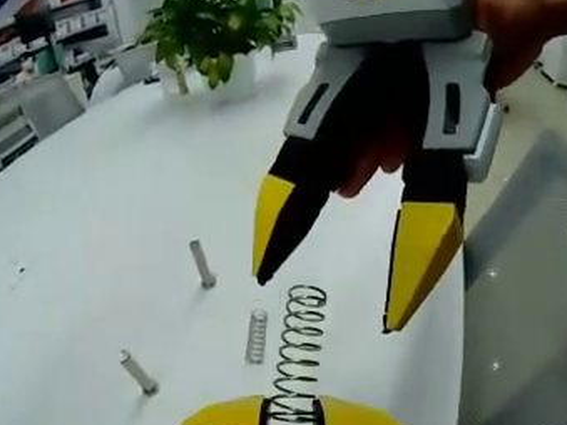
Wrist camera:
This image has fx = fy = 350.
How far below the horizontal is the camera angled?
Approximately 36°
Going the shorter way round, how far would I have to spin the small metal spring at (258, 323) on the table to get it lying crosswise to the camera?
Approximately 87°
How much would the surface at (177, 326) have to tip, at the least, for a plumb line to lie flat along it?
Approximately 90°
